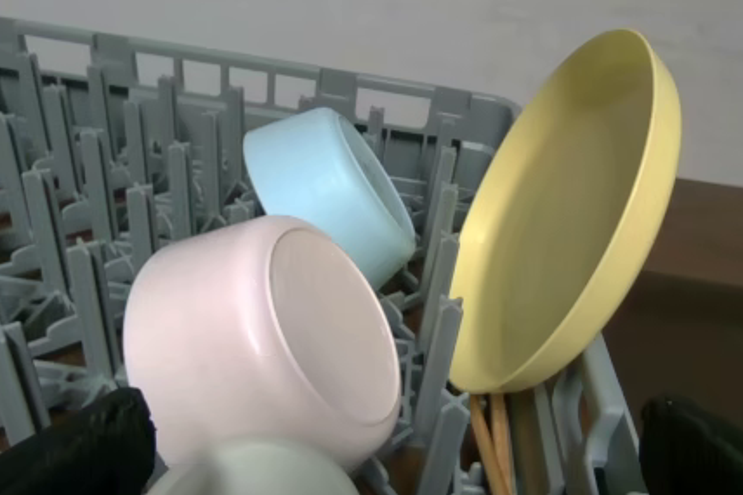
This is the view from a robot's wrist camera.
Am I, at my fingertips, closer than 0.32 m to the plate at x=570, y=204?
yes
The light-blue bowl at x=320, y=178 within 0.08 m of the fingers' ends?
no
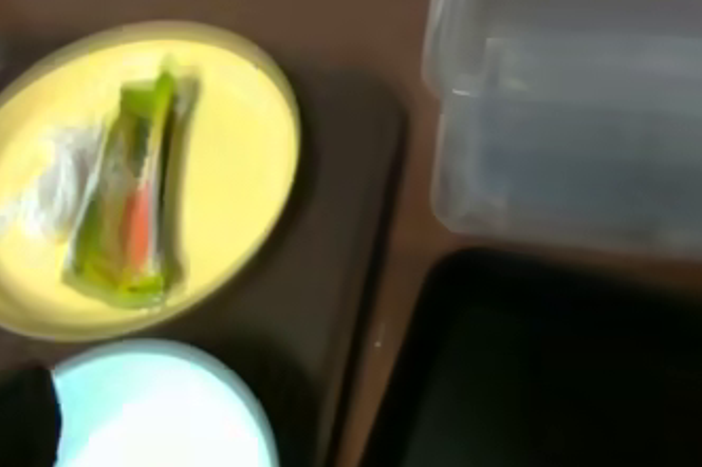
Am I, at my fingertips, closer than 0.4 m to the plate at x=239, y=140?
yes
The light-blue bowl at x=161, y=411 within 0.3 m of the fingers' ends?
yes
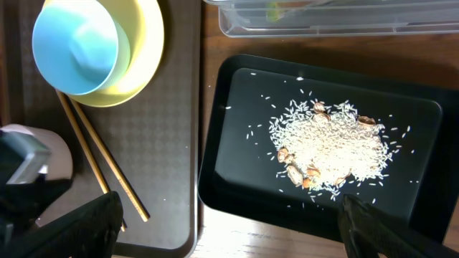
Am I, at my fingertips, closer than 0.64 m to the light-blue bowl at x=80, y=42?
yes
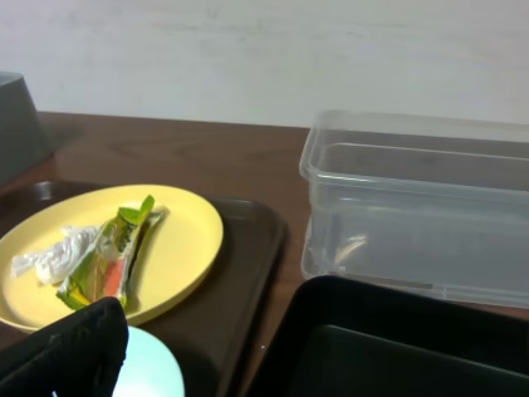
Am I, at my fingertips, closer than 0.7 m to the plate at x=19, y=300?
yes
